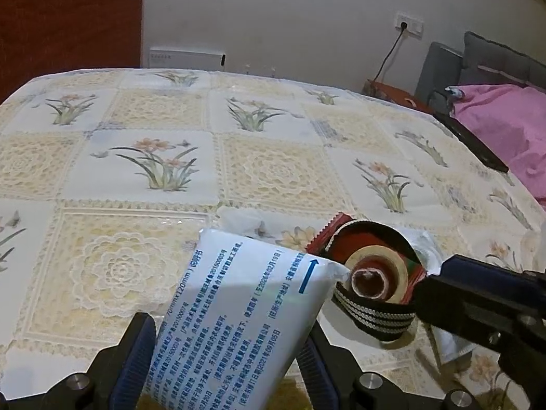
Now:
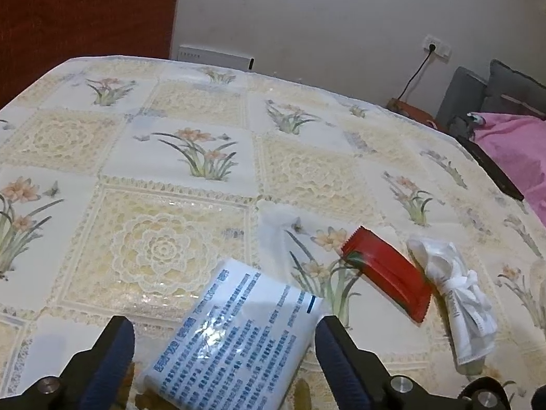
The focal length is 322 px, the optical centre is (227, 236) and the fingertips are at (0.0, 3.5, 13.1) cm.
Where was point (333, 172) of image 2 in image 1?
[300, 166]
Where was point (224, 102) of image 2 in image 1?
[185, 105]
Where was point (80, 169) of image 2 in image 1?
[39, 195]
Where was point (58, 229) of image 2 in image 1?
[21, 260]
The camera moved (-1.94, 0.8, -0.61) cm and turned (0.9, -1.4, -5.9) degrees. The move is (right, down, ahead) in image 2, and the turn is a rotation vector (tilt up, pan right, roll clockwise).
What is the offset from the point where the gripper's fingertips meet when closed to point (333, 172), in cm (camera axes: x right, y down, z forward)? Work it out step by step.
Same point in image 1: (300, 166)
Lens distortion: too large to triangulate
Estimated depth ~ 26.2 cm
Right of the camera ~ 9.1 cm
Down from the camera ~ -5.5 cm
From the fingertips = (right, down, depth) - fingertips = (9.1, -5.5, 26.2) - (0.0, 3.5, 13.1) = (9.1, -9.0, 13.1) cm
Between the fingers? no
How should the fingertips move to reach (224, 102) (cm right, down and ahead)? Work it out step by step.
Same point in image 1: (185, 105)
Lens distortion: too large to triangulate
Estimated depth ~ 31.9 cm
Right of the camera ~ -0.3 cm
Down from the camera ~ -14.2 cm
From the fingertips = (right, down, depth) - fingertips = (-0.3, -14.2, 31.9) - (0.0, 3.5, 13.1) = (-0.3, -17.7, 18.8) cm
Between the fingers? no
